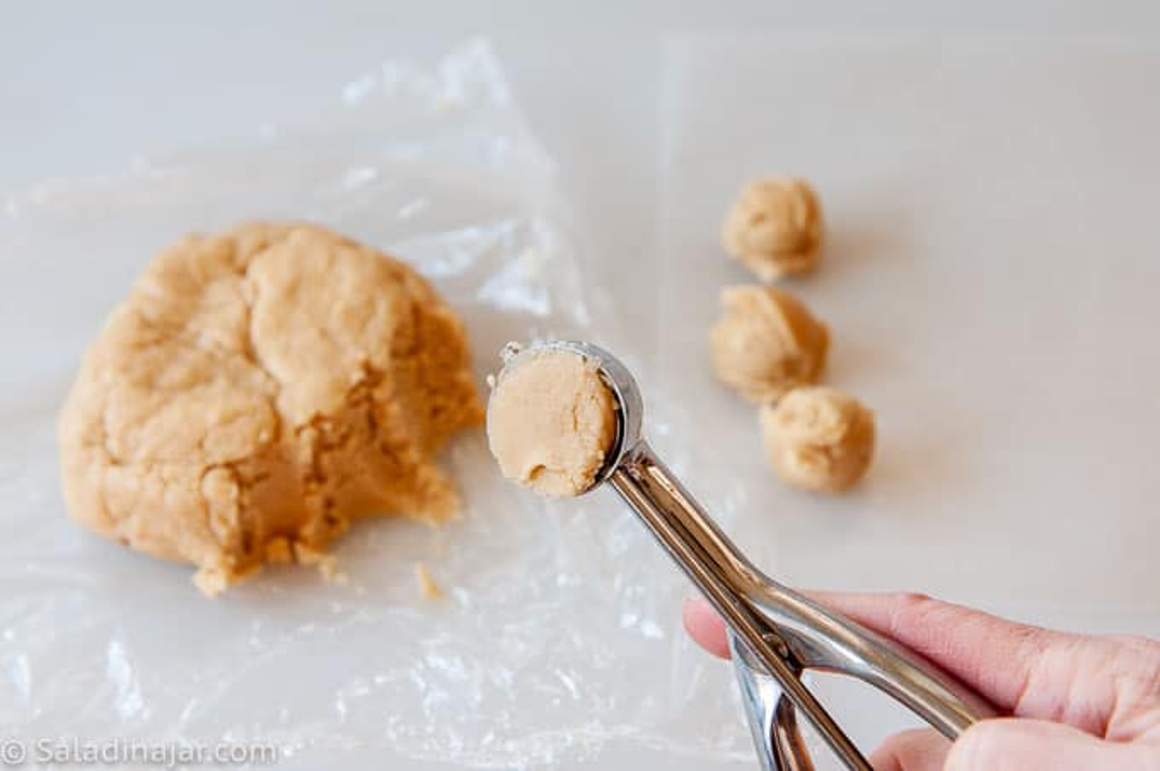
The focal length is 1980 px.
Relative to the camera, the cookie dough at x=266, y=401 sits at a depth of 62.0 cm.
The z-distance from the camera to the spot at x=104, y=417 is 62.1 cm.
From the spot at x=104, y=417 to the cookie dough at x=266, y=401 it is 5.1 cm.
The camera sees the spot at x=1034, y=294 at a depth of 69.7 cm.
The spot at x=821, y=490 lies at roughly 64.6 cm from the camera.
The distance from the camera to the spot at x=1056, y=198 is 72.1 cm.
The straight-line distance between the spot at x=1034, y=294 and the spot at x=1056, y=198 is 4.6 cm.
